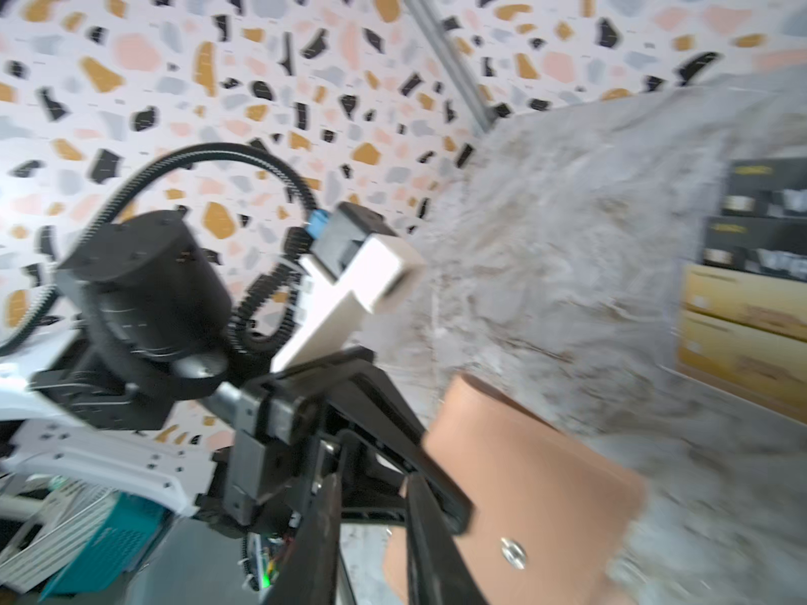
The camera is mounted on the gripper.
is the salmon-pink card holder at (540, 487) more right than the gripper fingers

Yes.

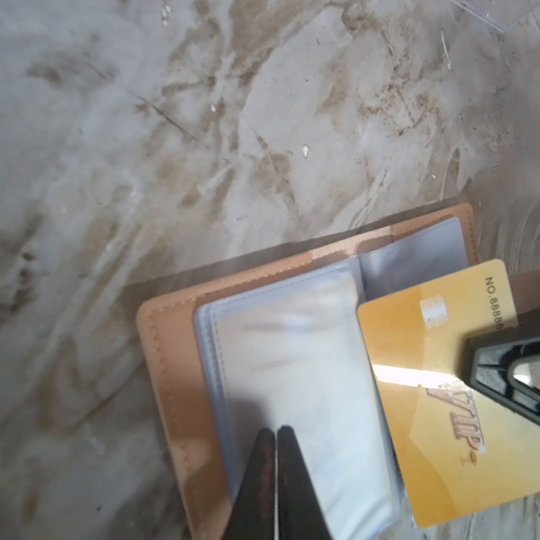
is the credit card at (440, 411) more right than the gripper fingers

Yes.

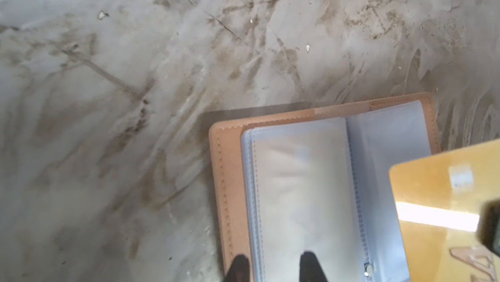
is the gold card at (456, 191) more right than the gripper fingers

Yes.

